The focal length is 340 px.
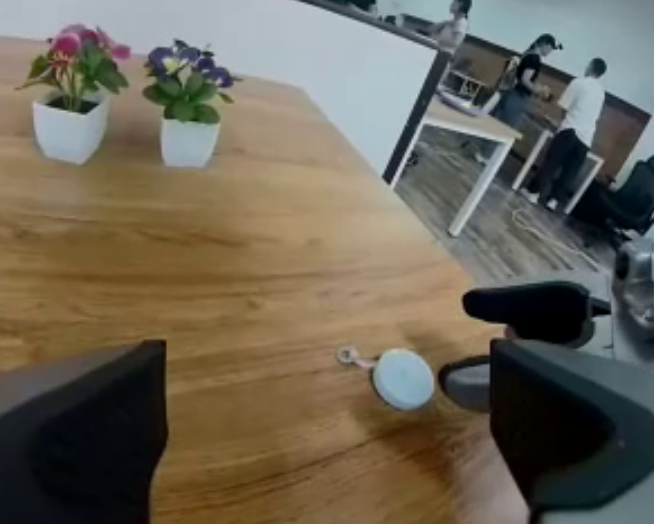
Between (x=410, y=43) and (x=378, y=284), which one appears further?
(x=410, y=43)

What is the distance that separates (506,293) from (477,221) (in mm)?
2302

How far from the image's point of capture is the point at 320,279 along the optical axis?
0.34 metres

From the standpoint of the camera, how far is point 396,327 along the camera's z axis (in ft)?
1.07

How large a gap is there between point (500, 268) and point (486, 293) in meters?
1.90

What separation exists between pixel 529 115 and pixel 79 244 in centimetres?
411.8

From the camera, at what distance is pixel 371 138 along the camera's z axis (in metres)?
1.07

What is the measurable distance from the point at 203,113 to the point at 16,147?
231mm

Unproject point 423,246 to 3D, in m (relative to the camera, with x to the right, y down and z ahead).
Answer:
(0.131, -0.019, 0.451)

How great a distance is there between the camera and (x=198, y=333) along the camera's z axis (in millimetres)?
249

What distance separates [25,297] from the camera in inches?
8.08

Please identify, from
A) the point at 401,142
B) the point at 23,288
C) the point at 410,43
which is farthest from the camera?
the point at 401,142

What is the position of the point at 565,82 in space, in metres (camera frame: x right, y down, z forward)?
(2.937, -2.052, 3.198)

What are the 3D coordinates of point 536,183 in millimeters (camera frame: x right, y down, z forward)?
(2141, -726, 3060)

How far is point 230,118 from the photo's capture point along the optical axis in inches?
21.53

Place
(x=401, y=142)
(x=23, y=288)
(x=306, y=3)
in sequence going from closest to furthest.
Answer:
(x=23, y=288)
(x=306, y=3)
(x=401, y=142)

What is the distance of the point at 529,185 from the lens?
313.4 centimetres

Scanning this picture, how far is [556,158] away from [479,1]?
2.95m

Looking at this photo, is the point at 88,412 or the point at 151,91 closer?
the point at 88,412

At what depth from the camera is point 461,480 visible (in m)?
0.23

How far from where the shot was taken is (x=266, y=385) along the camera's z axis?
0.789 feet

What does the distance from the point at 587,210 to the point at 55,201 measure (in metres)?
4.13

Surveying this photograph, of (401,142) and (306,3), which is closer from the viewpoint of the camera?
(306,3)
